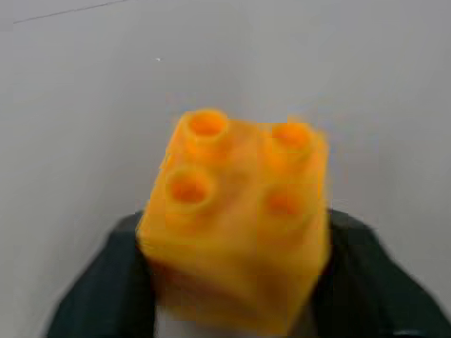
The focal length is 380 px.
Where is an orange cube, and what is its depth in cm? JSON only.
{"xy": [236, 220], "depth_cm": 6.9}
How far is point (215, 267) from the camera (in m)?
0.069
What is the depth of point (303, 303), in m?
0.074
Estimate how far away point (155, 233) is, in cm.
6.9
